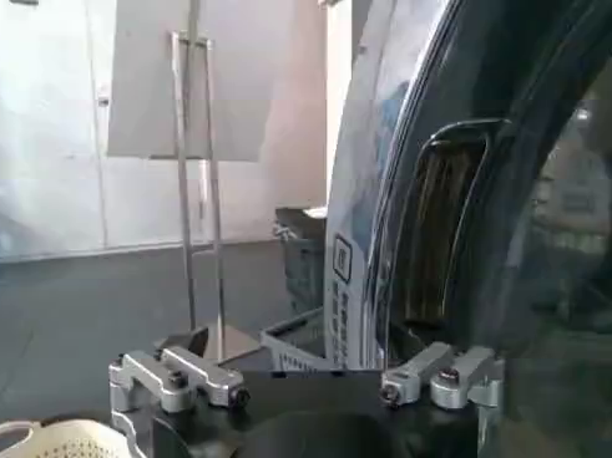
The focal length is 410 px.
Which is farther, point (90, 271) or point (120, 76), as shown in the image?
point (90, 271)

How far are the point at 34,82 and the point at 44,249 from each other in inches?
47.50

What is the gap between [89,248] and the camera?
121.34 inches

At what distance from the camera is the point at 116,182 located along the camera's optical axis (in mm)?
3106

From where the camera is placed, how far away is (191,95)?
1342 millimetres

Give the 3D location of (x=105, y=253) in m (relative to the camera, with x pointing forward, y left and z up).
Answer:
(3.124, 1.570, -0.189)

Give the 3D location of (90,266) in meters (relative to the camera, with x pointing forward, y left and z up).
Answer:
(2.731, 1.480, -0.259)

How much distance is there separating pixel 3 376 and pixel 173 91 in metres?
1.045

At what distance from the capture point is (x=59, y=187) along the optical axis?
2.960m

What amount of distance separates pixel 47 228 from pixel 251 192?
156.5 centimetres

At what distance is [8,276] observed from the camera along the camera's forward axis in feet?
7.982

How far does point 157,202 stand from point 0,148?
1136mm

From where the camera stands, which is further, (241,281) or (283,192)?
(283,192)

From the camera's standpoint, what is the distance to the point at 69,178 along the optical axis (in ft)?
9.776

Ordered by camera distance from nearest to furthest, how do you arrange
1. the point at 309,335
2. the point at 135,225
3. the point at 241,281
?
the point at 309,335 < the point at 241,281 < the point at 135,225

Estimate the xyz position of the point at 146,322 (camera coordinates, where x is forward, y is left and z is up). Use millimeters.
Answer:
(1709, 681, -400)

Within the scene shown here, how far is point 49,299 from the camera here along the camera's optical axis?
1.996 m

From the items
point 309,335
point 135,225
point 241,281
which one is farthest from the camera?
point 135,225

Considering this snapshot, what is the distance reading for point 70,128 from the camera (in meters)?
2.948

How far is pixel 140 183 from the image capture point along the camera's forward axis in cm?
317.1

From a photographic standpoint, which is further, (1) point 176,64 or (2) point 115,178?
(2) point 115,178

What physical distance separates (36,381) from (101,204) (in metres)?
2.134

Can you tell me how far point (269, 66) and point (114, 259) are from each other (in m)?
2.126
